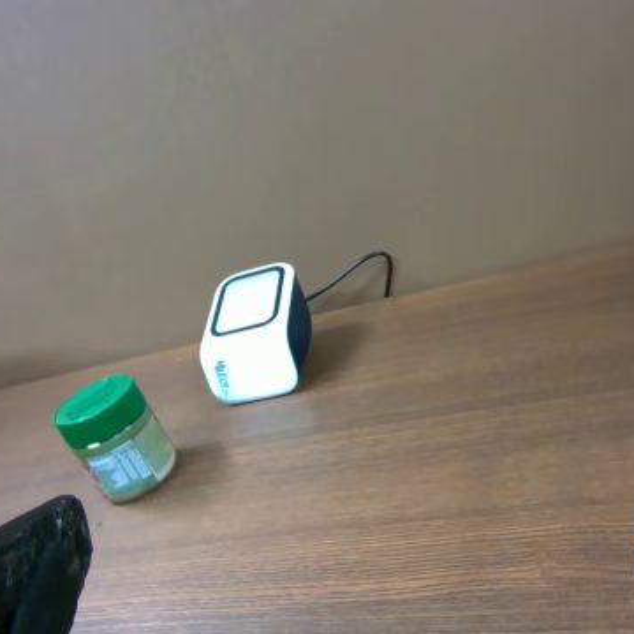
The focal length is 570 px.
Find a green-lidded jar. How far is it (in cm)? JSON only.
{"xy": [110, 428], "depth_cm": 42.8}
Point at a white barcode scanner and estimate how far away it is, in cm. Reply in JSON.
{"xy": [258, 326], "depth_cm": 52.1}
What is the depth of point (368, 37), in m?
0.53
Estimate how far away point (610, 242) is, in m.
0.59
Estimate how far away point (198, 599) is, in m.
0.34
